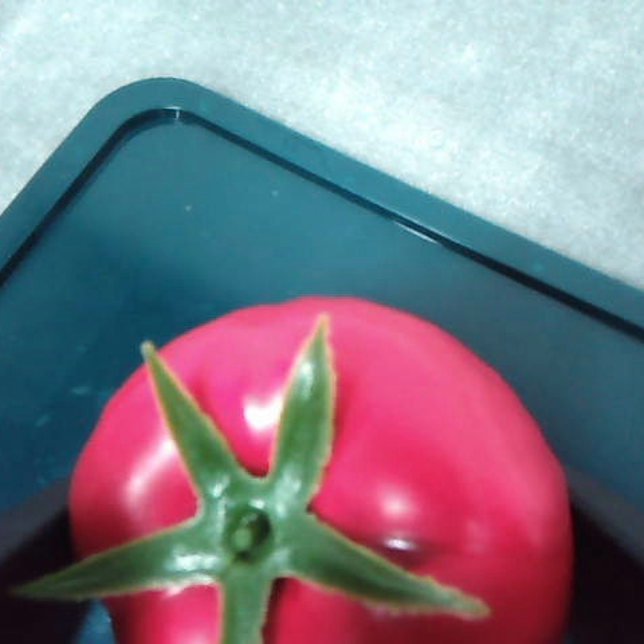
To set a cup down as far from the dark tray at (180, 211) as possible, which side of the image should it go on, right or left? right
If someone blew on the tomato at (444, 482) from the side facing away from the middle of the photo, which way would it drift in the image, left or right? left
